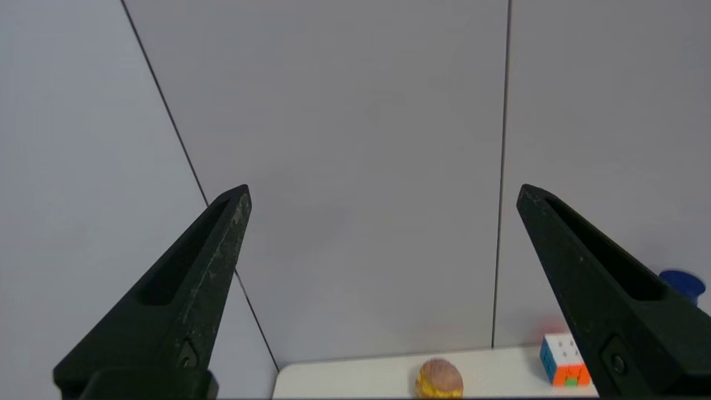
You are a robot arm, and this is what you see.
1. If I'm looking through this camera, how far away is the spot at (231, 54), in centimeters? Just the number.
41.1
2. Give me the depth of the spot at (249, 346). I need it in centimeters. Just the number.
58.5
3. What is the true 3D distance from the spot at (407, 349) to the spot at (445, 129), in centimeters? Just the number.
41.6
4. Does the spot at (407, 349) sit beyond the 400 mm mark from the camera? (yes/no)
yes
